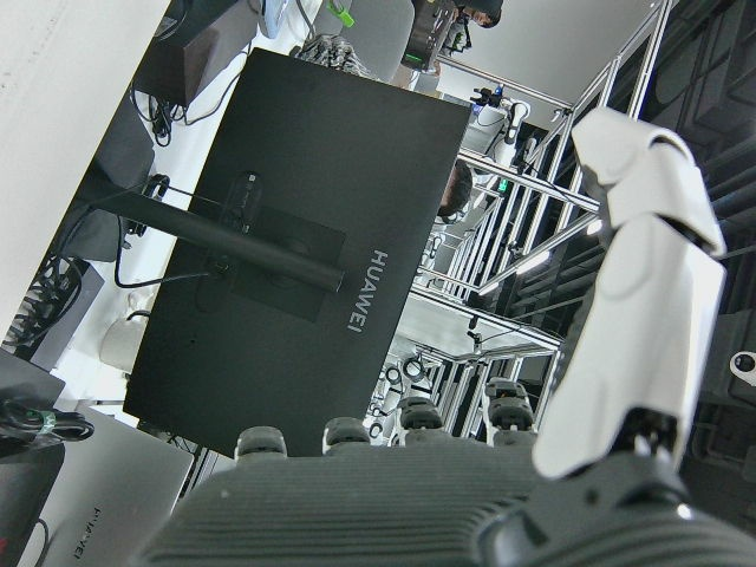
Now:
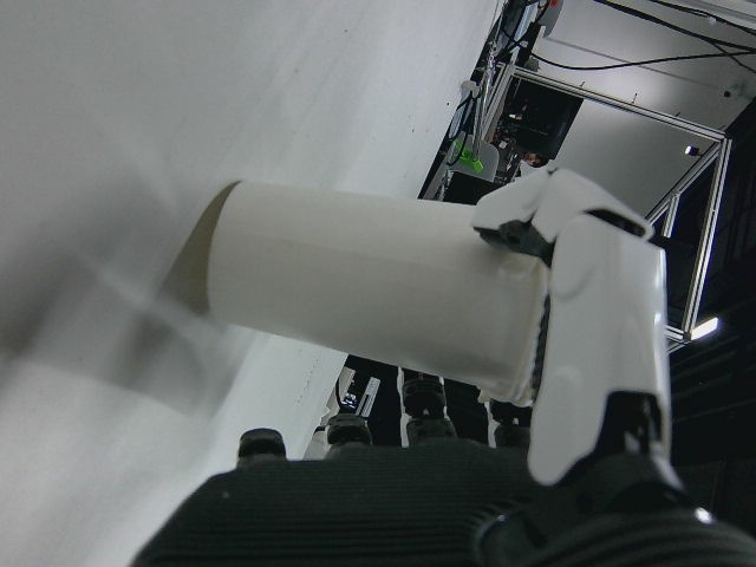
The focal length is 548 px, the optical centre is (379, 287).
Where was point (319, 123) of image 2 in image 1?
out of view
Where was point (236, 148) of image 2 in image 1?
out of view
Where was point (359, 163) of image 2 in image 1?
out of view
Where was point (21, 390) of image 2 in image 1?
out of view
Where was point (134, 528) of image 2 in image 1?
out of view
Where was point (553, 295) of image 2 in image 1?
on the gripper
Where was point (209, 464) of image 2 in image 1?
out of view
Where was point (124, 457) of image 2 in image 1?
out of view
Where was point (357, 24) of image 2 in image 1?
out of view
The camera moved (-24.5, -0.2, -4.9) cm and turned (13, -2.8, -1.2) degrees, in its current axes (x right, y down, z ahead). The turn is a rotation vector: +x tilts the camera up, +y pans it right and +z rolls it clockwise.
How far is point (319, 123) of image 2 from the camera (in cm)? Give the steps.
In image 1: out of view, so can't triangulate
Depth: about 25.9 cm
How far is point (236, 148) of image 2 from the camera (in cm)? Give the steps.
In image 1: out of view, so can't triangulate
Depth: about 19.2 cm
